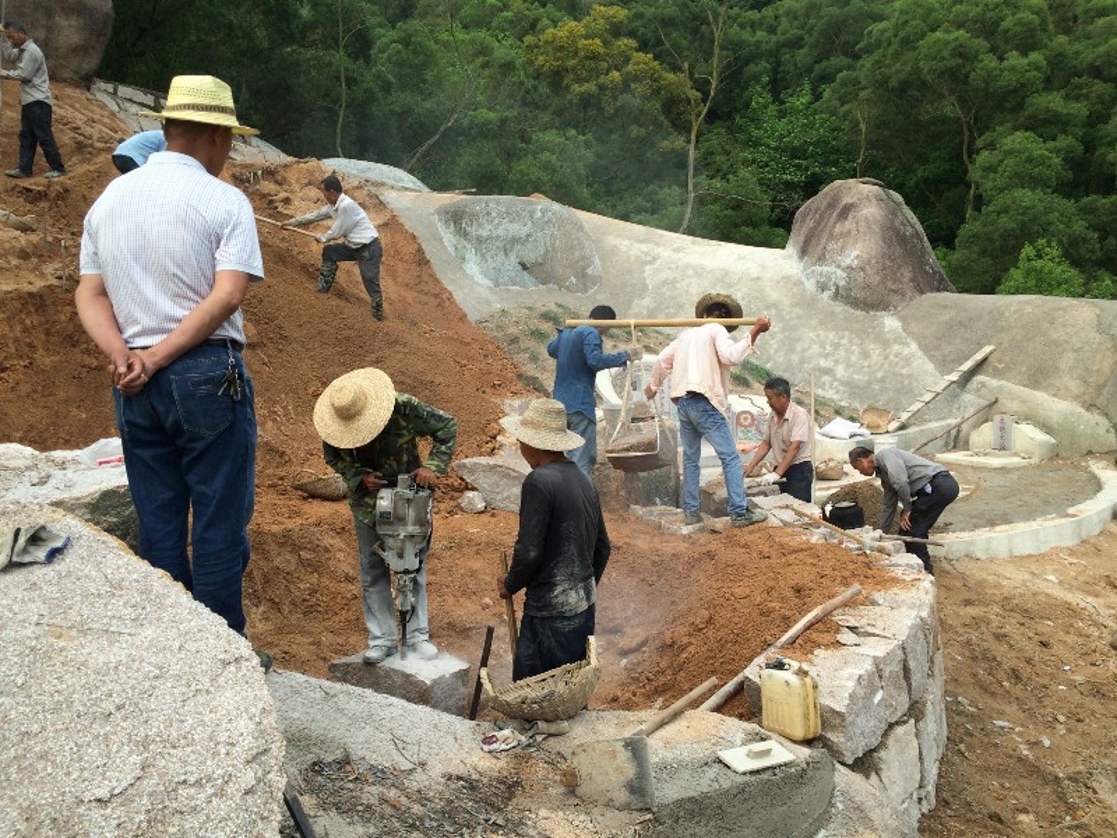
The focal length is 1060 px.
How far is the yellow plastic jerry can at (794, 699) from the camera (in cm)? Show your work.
Edges: (790, 659), (790, 740)
True span ≈ 34.1 cm
Span in the image = 740 - 659 = 81 px
Distance = focal length · true span / span in the image = 1060 · 34.1 / 81 = 446.2 cm
